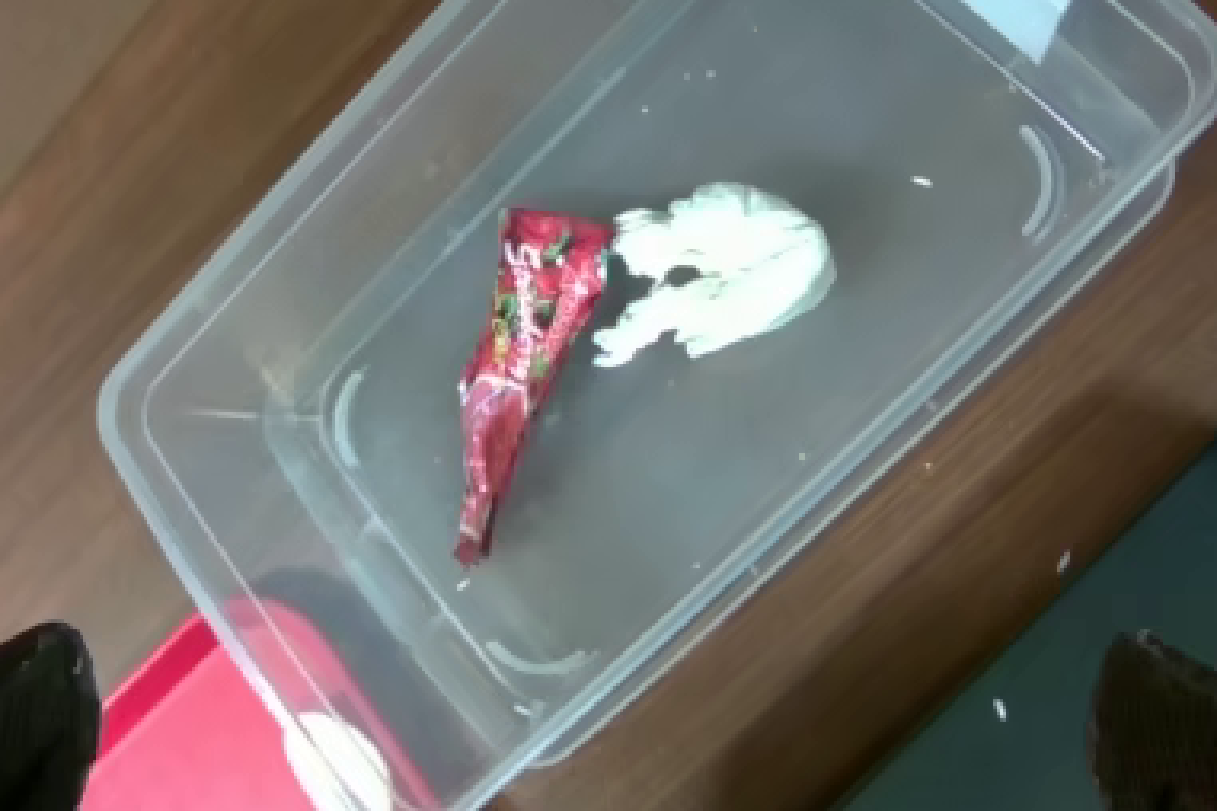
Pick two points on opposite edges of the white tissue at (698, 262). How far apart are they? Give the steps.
True size ≈ 5.2 cm
Edges: (678, 202), (727, 344)
Size in the image = √((727 − 678)² + (344 − 202)²) = 150 px
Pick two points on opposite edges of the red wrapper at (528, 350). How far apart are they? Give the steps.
True size ≈ 13.6 cm
Edges: (474, 563), (563, 214)
Size in the image = √((563 − 474)² + (563 − 214)²) = 360 px
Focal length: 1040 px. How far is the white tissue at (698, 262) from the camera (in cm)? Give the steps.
Depth = focal length × true size ÷ size in the image = 1040 × 5.2 ÷ 150 = 36.1 cm
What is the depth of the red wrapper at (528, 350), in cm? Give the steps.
Depth = focal length × true size ÷ size in the image = 1040 × 13.6 ÷ 360 = 39.3 cm
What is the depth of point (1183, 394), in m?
0.337
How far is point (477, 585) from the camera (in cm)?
39.9
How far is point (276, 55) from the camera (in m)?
0.470
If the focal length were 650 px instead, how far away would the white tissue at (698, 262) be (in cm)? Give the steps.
Depth = focal length × true size ÷ size in the image = 650 × 5.2 ÷ 150 = 22.5 cm
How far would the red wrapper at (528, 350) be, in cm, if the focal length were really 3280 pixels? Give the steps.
Depth = focal length × true size ÷ size in the image = 3280 × 13.6 ÷ 360 = 123.9 cm
